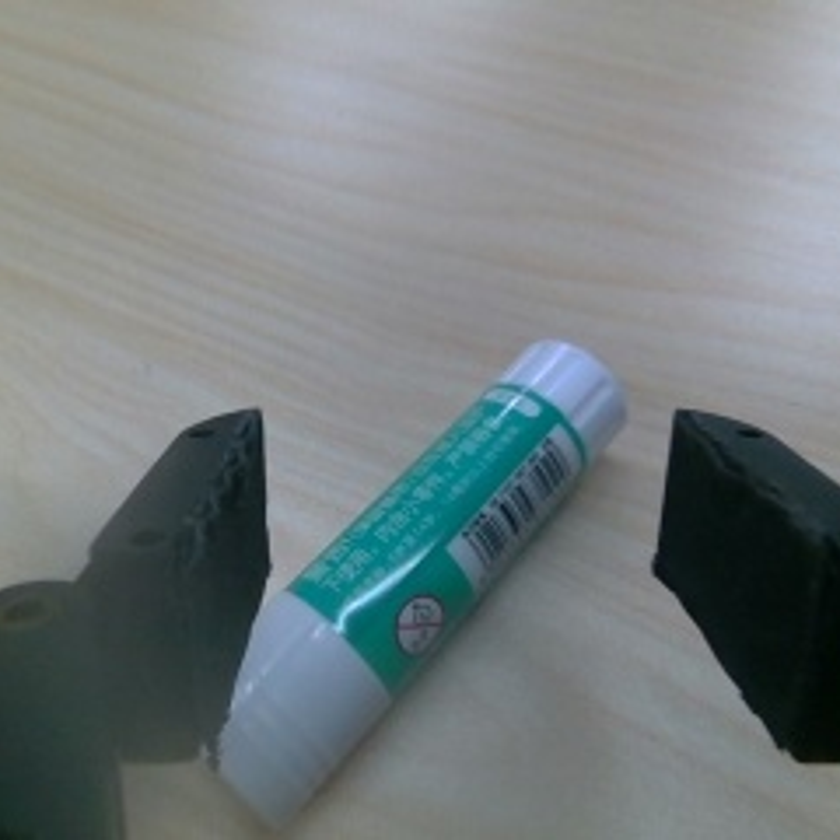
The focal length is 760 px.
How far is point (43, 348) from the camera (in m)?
0.177
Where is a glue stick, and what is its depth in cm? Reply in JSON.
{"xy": [355, 628], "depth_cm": 11.7}
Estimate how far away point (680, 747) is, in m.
0.131
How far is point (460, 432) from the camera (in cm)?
13.9
